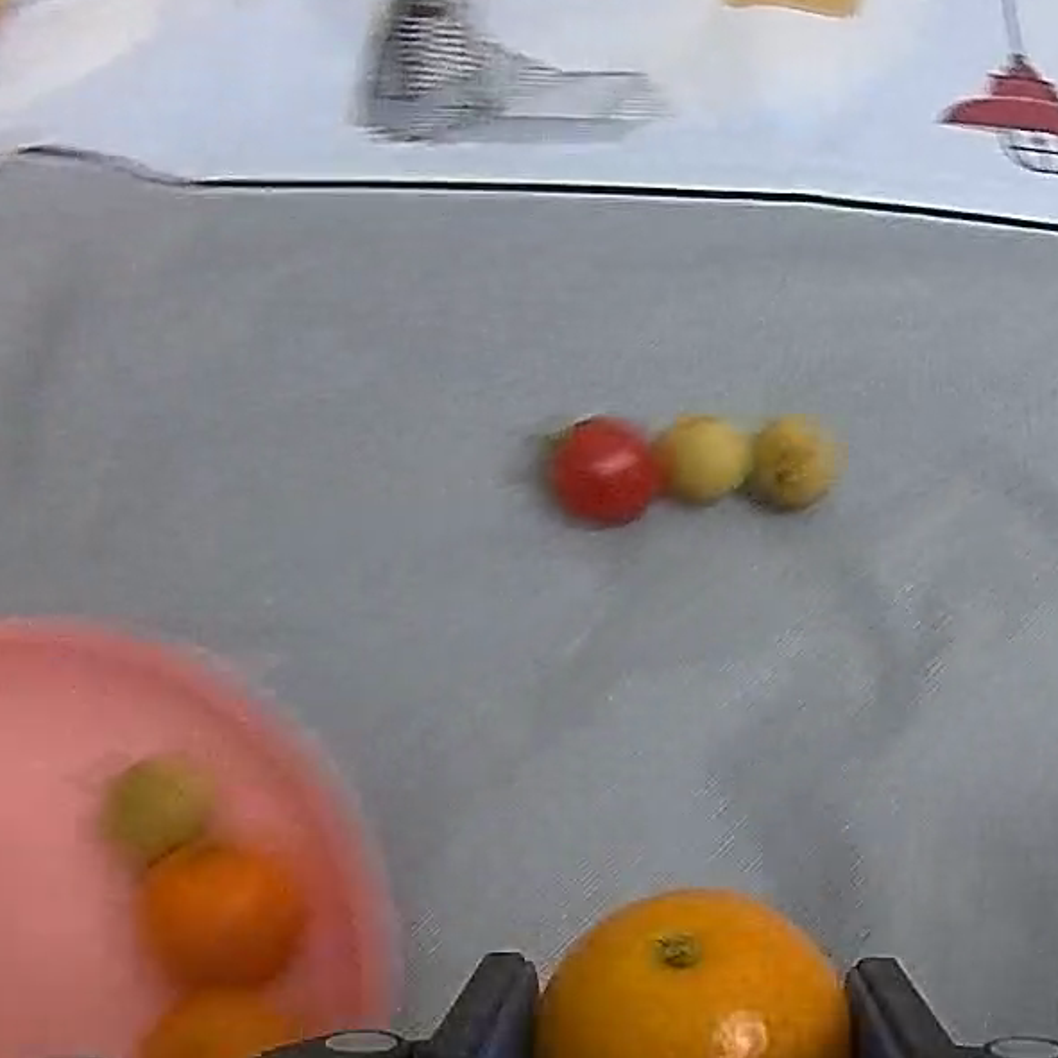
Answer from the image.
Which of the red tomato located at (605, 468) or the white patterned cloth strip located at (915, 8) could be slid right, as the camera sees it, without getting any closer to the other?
the white patterned cloth strip

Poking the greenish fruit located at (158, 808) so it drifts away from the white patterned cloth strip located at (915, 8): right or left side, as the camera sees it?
right

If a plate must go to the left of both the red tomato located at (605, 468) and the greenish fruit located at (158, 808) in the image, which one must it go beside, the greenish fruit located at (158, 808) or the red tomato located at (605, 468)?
the greenish fruit

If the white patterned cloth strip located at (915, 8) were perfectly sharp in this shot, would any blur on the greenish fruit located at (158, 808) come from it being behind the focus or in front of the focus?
in front of the focus

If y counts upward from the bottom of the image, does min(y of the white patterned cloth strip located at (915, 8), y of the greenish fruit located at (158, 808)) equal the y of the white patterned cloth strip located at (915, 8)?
no

